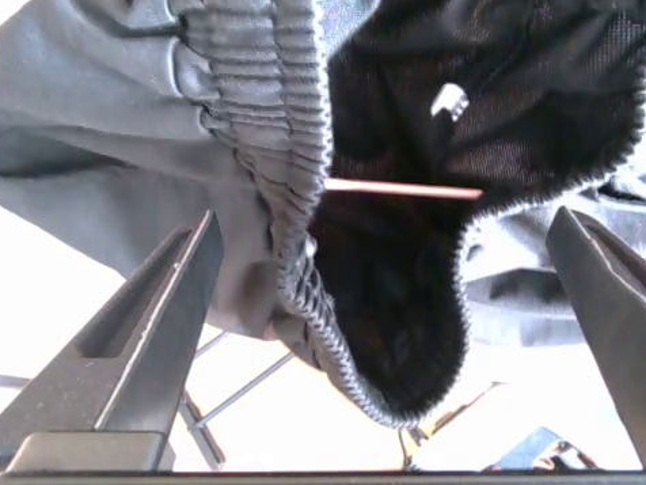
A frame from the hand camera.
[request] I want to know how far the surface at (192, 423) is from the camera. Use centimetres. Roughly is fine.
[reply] 116 cm
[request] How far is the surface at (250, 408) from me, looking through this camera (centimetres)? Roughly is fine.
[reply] 115 cm
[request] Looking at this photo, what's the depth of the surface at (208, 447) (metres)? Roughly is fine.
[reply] 1.13 m
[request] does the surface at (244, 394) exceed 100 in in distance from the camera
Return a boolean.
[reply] False
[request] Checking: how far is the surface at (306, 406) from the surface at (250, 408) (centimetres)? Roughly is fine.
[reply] 15 cm
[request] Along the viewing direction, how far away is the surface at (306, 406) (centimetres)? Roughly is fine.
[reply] 113 cm
